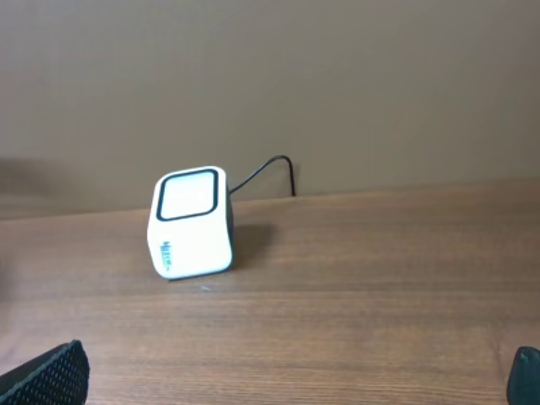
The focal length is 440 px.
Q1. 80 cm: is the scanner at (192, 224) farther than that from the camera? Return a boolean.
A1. false

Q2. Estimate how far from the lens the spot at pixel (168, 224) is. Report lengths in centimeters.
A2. approx. 48.8 cm

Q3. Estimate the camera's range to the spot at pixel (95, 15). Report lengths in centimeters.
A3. approx. 59.0 cm

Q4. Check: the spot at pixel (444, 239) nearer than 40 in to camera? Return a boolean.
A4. true

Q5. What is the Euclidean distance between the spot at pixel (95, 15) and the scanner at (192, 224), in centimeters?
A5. approx. 32.5 cm

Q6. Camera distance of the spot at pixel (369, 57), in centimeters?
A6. approx. 53.6 cm

